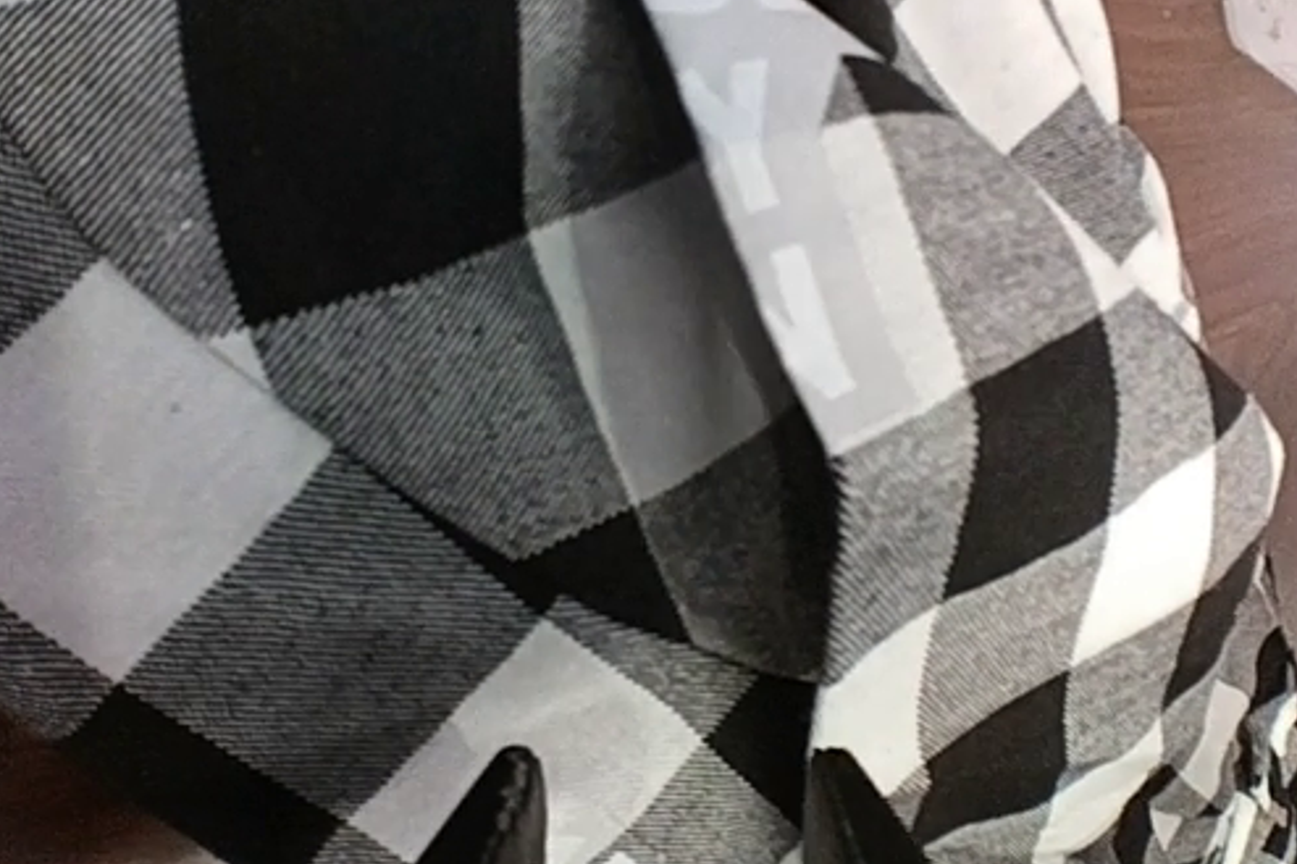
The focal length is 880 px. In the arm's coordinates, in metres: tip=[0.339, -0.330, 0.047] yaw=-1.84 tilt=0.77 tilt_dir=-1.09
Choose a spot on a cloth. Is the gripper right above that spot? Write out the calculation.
Cloth: at (410, 279)
Going straight down, the gripper lands at: (585, 734)
Error right in the picture: about -0.025 m
Error up in the picture: about 0.058 m
Picture right, in the arm's axes = (cos(yaw), sin(yaw)) = (cos(-1.84), sin(-1.84)) = (-0.266, -0.964)
Picture up, in the arm's axes = (-sin(yaw), cos(yaw)) = (0.964, -0.266)
Move = error right * picture right + error up * picture up = -0.025 * (-0.266, -0.964) + 0.058 * (0.964, -0.266) = (0.063, 0.009) m
Goal = tip + move = (0.339, -0.330) + (0.063, 0.009) = (0.402, -0.321) m
Distance to move = sqrt(0.063^2 + 0.009^2) = 0.064 m
Lined up (within 0.02 m)? 0.064 >= 0.02, so no
